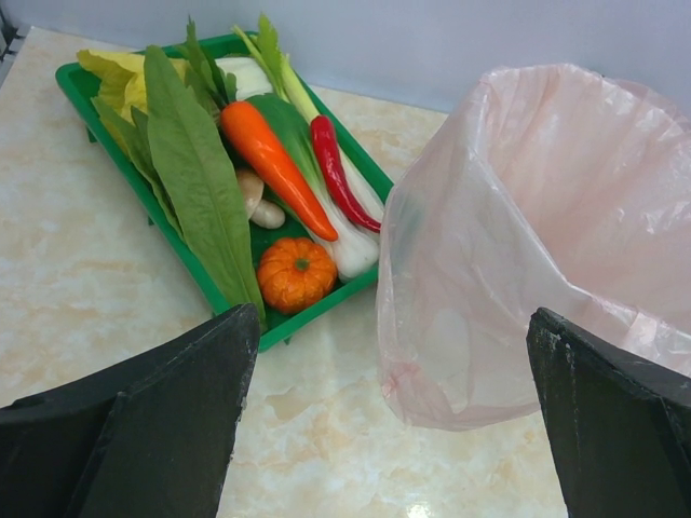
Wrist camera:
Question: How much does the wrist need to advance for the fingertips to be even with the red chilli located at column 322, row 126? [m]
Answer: Approximately 0.355 m.

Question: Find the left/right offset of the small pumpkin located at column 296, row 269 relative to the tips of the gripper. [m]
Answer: It's 0.090 m left.

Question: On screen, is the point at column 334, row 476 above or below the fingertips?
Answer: The point at column 334, row 476 appears below the fingertips in the photo.

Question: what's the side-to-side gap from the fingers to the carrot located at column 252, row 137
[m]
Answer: About 0.136 m left, I think.

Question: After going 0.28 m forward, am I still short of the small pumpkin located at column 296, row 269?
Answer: Nope

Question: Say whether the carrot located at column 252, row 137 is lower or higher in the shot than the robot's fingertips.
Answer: In the shot, the carrot located at column 252, row 137 appears higher than the robot's fingertips.

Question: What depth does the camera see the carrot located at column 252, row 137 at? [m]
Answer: Roughly 0.462 m from the viewpoint.

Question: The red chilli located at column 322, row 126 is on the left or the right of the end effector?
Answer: left

